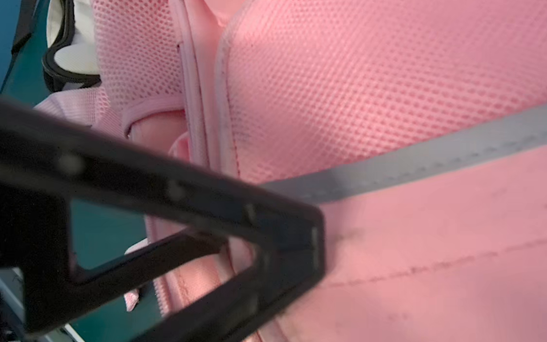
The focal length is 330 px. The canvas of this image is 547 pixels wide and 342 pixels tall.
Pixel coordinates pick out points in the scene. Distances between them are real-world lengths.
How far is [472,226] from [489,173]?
0.42 inches

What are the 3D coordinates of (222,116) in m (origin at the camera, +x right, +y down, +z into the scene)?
(-0.017, -0.017, 0.113)

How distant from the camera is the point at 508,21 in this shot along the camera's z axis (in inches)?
3.03

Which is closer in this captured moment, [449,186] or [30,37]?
[449,186]

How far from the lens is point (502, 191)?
68 millimetres

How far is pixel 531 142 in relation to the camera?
0.218 feet

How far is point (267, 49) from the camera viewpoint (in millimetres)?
108

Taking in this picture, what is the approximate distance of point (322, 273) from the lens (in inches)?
3.25

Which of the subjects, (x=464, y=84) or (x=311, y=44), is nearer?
(x=464, y=84)

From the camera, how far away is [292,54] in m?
0.101

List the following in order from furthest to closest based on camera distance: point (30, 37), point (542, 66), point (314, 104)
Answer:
point (30, 37) → point (314, 104) → point (542, 66)

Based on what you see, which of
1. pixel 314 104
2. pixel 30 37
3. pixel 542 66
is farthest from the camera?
pixel 30 37

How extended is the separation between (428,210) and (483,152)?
1.5cm

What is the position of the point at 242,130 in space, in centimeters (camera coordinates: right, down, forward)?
(-1.0, -1.2, 10.7)

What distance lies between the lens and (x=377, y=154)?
8.0 cm

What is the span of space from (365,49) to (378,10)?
0.036 feet

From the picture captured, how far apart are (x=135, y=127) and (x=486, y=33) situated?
0.128m

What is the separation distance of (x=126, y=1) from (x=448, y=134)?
14.1 cm

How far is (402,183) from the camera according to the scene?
78 millimetres

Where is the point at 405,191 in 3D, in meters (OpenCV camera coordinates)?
(0.031, 0.005, 0.077)

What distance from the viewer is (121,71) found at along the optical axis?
0.494 feet
